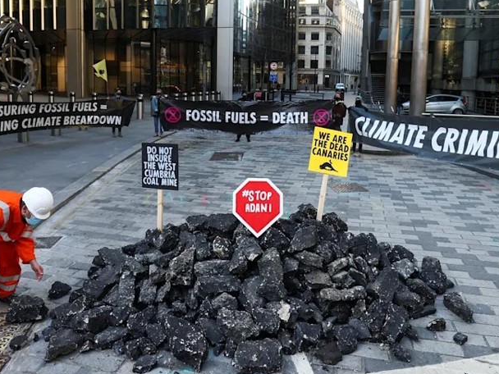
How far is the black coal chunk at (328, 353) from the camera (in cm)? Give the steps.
Edges: (321, 344), (336, 364)
Physical span ≈ 21.4 cm
Span in the image = √((336 - 321)² + (364 - 344)²) = 25 px
Focal length ≈ 510 px
Distance from the camera = focal length × physical span / span in the image = 510 × 21.4 / 25 = 436.6 cm
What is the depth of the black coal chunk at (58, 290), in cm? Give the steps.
Edges: (48, 290), (71, 290)
Physical span ≈ 24.1 cm
Span in the image = 71 - 48 = 23 px
Distance from the camera = focal length × physical span / span in the image = 510 × 24.1 / 23 = 534.4 cm
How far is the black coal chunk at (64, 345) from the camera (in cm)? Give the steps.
Edges: (45, 353), (84, 337)
Physical span ≈ 35.5 cm
Span in the image = √((84 - 45)² + (353 - 337)²) = 42 px
Distance from the camera = focal length × physical span / span in the image = 510 × 35.5 / 42 = 431.1 cm
